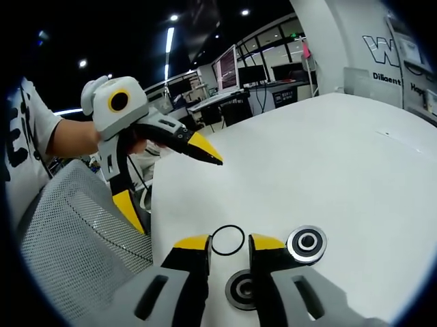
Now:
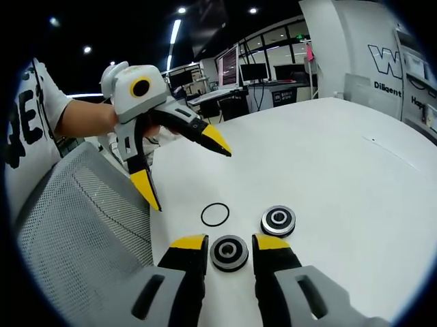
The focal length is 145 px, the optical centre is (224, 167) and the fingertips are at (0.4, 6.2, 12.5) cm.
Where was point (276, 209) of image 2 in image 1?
[304, 231]
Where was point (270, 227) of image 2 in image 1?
[297, 256]
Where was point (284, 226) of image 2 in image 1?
[313, 253]
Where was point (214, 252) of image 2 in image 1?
[230, 290]
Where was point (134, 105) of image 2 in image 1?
[115, 120]
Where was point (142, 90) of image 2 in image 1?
[121, 103]
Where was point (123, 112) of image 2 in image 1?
[104, 128]
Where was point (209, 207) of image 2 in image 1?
[219, 230]
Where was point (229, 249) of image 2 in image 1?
[248, 287]
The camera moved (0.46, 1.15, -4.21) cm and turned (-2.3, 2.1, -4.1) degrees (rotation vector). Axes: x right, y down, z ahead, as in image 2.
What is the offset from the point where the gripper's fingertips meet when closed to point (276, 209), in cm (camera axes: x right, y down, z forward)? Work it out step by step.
Same point in image 1: (304, 231)
Lens distortion: too large to triangulate
Depth by eye ≈ 16.5 cm
Right of the camera ≈ 6.4 cm
Down from the camera ≈ 5.2 cm
From the fingertips = (right, down, depth) - fingertips = (6.4, 5.2, 16.5) - (0.4, 6.2, 12.5) = (6.0, -1.0, 4.0) cm
Between the fingers? no
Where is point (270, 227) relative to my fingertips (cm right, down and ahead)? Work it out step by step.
Same point in image 1: (297, 256)
Lens distortion: too large to triangulate
Depth by eye ≈ 14.8 cm
Right of the camera ≈ 5.1 cm
Down from the camera ≈ 6.9 cm
From the fingertips = (right, down, depth) - fingertips = (5.1, 6.9, 14.8) - (0.4, 6.2, 12.5) = (4.7, 0.7, 2.3) cm
Between the fingers? no
